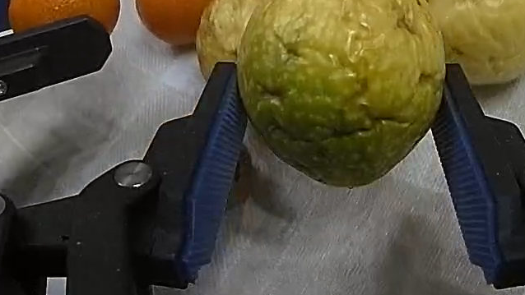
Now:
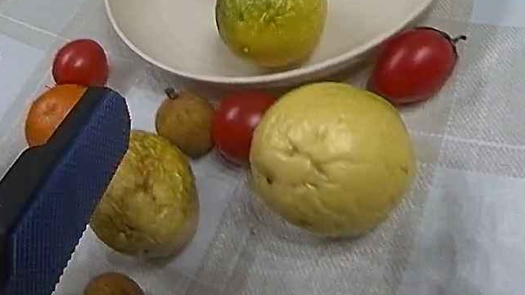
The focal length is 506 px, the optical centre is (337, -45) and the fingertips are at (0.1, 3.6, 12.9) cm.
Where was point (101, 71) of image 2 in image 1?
out of view
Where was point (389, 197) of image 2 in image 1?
out of view
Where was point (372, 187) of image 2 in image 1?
out of view
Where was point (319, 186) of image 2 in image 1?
[479, 2]
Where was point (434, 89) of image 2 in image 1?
out of view
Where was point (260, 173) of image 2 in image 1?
out of view
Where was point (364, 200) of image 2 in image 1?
[523, 24]
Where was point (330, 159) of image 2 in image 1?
out of view
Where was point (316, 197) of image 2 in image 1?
[475, 15]
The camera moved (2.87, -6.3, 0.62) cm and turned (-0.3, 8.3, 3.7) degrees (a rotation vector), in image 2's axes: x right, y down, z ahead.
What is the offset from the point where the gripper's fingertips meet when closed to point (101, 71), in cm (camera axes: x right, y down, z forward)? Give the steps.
Same point in image 1: out of view, so can't triangulate
Estimated depth ≈ 25.0 cm
Right of the camera ≈ -12.9 cm
Down from the camera ≈ 6.3 cm
From the fingertips = (right, down, depth) - fingertips = (-12.9, 6.3, 25.0) - (0.1, 3.6, 12.9) = (-13.0, 2.7, 12.1) cm
Between the fingers? no
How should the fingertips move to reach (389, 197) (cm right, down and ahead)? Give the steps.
Same point in image 1: out of view, so can't triangulate
Estimated depth ≈ 16.2 cm
Right of the camera ≈ 1.8 cm
Down from the camera ≈ 8.5 cm
From the fingertips = (right, down, depth) - fingertips = (1.8, 8.5, 16.2) - (0.1, 3.6, 12.9) = (1.7, 4.9, 3.3) cm
Between the fingers? no
